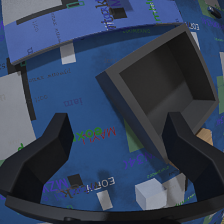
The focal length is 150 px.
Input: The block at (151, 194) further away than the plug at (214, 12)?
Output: Nope.
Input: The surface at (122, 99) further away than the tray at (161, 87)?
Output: Nope.
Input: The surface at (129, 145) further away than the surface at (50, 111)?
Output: Yep.
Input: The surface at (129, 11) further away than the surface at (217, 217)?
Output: Nope.
